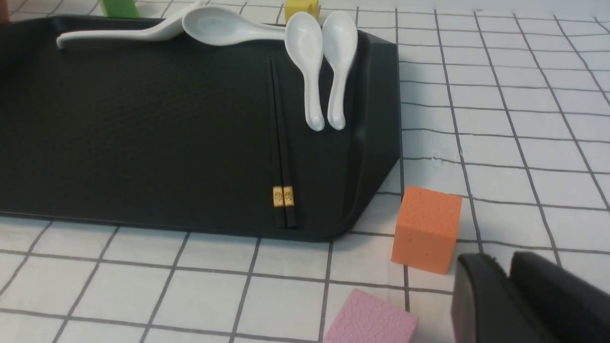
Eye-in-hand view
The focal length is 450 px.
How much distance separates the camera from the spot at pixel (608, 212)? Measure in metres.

~0.303 m

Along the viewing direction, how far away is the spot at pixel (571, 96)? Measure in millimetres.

~407 mm

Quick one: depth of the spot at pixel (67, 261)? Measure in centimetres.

~27.8 cm

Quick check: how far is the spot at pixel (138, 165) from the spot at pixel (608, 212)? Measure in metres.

~0.334 m

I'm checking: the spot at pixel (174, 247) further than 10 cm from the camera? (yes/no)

yes

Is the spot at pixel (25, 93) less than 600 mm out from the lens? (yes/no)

yes

